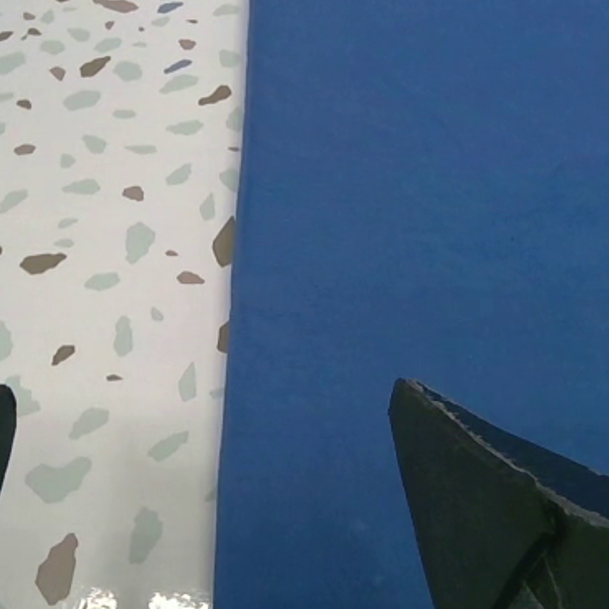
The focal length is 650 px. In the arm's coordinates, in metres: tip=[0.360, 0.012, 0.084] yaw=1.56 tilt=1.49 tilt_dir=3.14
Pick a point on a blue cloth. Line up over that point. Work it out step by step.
Blue cloth: at (499, 210)
Going straight down, the gripper lands at: (232, 501)
Error right in the image ~ 0.111 m
Error up in the image ~ 0.116 m
Image right, in the arm's axes = (cos(yaw), sin(yaw)) = (cos(1.56), sin(1.56)) = (0.011, 1.000)
Image up, in the arm's axes = (-sin(yaw), cos(yaw)) = (-1.000, 0.011)
Move = error right * image right + error up * image up = 0.111 * (0.011, 1.000) + 0.116 * (-1.000, 0.011) = (-0.115, 0.112) m
Target = tip + move = (0.360, 0.012) + (-0.115, 0.112) = (0.245, 0.124) m
Length of the move = sqrt((-0.115)**2 + 0.112**2) = 0.161 m
Lined up before the move (within 0.02 m)? 0.161 >= 0.02, so no
